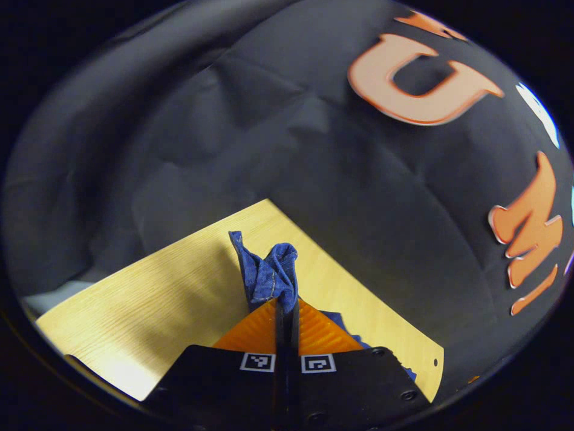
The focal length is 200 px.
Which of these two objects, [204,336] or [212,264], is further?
[212,264]

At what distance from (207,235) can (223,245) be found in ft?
0.13

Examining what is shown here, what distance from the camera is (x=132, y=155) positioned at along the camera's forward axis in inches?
14.98

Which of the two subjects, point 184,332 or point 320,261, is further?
point 320,261

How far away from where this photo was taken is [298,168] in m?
0.48

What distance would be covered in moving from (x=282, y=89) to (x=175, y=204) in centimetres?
47.1

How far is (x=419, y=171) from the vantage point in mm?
341

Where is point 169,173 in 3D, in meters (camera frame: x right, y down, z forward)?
(-0.332, -0.137, 0.465)

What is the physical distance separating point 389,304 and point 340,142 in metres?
0.57

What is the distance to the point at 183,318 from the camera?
0.643ft

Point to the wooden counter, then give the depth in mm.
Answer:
(167, 301), 200 mm

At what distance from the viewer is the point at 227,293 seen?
0.889 feet

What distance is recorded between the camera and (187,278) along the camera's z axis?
25.0cm

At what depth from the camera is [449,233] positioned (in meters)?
0.35

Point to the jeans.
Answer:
(267, 273)

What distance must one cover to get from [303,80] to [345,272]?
604mm

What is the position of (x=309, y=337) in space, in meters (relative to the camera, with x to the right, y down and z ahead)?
(0.012, 0.074, 0.084)

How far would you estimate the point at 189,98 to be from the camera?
354mm

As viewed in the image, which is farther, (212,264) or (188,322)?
(212,264)
